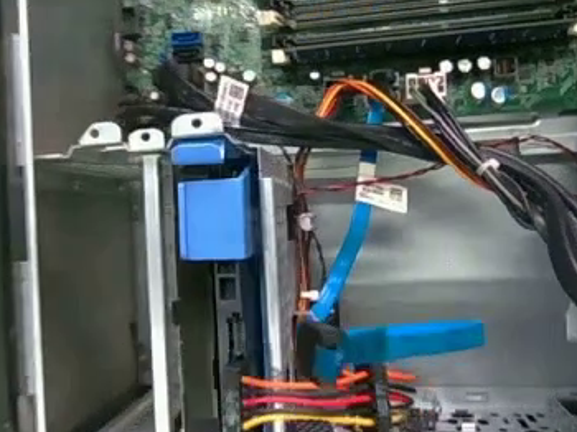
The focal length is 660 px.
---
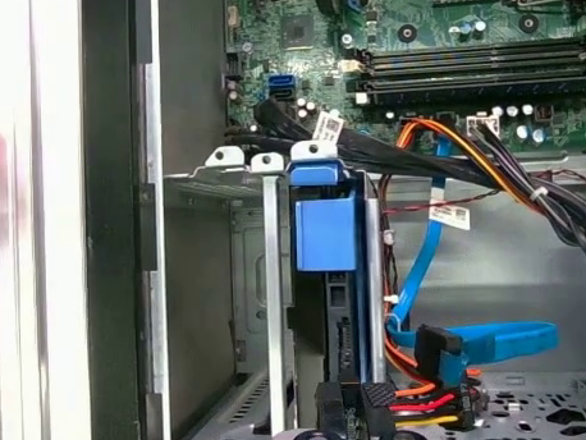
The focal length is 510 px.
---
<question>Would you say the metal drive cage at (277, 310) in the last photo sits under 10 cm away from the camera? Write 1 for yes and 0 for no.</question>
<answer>0</answer>
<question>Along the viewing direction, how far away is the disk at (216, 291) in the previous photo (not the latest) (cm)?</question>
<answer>Around 22 cm.</answer>
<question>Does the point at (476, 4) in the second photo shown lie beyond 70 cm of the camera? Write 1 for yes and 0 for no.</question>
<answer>0</answer>
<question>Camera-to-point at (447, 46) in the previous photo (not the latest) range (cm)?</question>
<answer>Around 33 cm.</answer>
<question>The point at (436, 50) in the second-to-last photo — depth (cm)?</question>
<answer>Around 34 cm.</answer>
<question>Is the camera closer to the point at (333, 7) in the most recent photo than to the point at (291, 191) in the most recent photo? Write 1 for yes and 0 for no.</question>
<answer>0</answer>
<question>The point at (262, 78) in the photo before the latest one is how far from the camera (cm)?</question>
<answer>Around 35 cm.</answer>
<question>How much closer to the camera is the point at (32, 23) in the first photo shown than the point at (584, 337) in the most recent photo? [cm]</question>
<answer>8 cm.</answer>
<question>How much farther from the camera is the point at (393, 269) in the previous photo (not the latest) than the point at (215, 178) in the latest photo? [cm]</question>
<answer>15 cm.</answer>
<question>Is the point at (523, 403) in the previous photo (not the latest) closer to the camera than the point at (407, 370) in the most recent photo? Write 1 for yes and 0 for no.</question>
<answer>0</answer>
